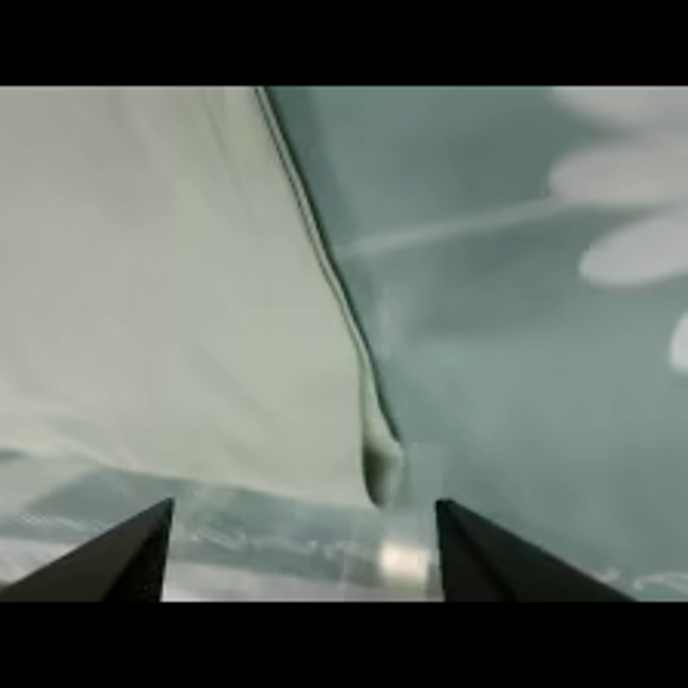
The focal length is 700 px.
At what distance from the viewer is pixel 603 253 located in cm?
15.9

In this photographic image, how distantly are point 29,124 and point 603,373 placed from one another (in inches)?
7.14

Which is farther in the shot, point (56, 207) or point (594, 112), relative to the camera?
point (56, 207)

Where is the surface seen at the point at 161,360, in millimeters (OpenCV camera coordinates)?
(-51, -8, 260)

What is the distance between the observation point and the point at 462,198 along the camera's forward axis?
167 millimetres

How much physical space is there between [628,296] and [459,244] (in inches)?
1.61

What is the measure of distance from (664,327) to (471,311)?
0.04 metres

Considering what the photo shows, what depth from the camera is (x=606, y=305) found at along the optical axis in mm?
167

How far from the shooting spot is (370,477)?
247mm

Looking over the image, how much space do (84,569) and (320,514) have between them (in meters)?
0.14

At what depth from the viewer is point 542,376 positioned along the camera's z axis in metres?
0.19

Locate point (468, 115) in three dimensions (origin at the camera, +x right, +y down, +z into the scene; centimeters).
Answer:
(3.7, -5.9, 15.5)

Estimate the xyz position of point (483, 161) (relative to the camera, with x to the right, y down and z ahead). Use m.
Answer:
(0.042, -0.050, 0.161)

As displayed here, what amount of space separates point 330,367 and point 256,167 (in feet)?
0.21

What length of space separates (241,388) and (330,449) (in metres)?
0.04

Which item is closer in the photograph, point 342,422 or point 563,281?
point 563,281

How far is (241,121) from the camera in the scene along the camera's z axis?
183mm

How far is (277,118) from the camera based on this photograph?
17.8cm

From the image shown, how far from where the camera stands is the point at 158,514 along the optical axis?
0.597ft

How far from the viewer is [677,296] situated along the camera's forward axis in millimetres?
157
